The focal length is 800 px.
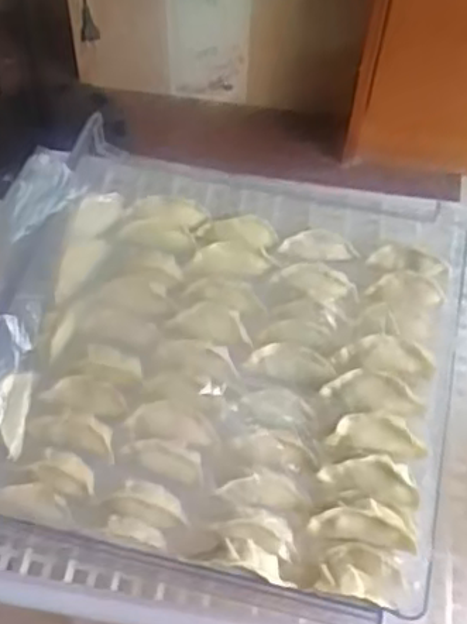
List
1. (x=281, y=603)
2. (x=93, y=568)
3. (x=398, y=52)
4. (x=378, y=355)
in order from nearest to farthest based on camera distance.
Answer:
(x=281, y=603), (x=93, y=568), (x=378, y=355), (x=398, y=52)

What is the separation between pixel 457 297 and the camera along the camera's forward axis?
0.72m

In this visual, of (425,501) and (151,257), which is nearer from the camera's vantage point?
(425,501)

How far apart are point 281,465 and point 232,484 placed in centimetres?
4.2

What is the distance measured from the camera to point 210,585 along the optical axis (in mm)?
531

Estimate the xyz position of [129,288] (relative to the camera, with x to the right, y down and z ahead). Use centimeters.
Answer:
(-8.9, -1.9, 68.0)

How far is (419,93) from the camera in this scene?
4.228 feet

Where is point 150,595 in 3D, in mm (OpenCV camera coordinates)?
(-60, 205, 562)

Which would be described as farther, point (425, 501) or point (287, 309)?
point (287, 309)

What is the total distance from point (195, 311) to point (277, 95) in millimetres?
993

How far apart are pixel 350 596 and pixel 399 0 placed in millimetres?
911

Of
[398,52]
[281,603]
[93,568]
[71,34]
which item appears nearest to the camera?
[281,603]

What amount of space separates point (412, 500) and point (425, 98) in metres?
0.87

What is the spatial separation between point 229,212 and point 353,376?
0.22m

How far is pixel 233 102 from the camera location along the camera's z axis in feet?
4.88

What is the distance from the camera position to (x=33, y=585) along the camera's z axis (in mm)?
568

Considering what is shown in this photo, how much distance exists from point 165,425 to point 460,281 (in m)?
0.30

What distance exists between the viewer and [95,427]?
61.1 centimetres

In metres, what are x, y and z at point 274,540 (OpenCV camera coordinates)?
(0.029, 0.162, 0.559)

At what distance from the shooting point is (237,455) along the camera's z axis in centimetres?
61.6

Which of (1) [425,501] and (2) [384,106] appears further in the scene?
(2) [384,106]

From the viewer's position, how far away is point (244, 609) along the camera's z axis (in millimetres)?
557

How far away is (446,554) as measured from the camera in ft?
1.93
